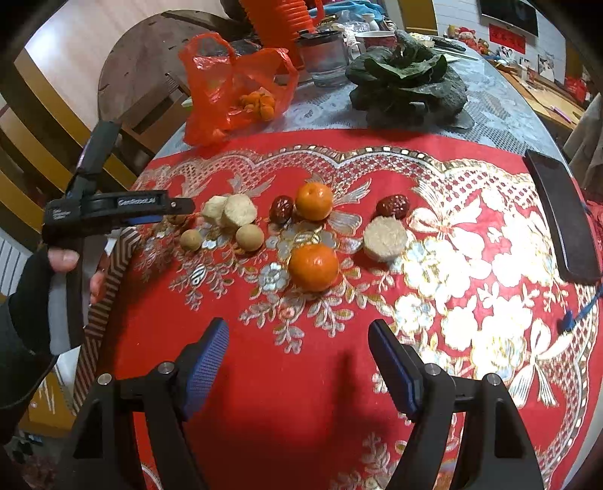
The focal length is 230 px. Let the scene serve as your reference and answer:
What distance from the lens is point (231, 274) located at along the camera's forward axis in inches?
8.11

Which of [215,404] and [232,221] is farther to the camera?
[232,221]

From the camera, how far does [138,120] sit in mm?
630

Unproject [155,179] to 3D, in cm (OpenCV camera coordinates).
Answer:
(-28.5, -16.1, 38.0)

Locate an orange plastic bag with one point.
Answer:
(234, 91)

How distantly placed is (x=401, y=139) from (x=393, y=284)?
17.3 cm

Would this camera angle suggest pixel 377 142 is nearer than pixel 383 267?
No

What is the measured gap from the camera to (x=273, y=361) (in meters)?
0.158

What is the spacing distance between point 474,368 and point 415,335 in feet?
0.170

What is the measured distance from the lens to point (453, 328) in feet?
0.413

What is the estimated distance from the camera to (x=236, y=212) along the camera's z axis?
0.668 ft

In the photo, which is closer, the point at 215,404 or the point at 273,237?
the point at 215,404

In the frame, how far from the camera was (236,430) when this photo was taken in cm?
13.9

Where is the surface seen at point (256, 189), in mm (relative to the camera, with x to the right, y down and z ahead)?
(-46, -79, 249)

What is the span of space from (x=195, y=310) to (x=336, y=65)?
1.407 feet

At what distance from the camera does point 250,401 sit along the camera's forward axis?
0.487ft

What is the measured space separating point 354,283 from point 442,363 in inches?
3.43

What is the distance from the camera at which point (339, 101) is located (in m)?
0.306
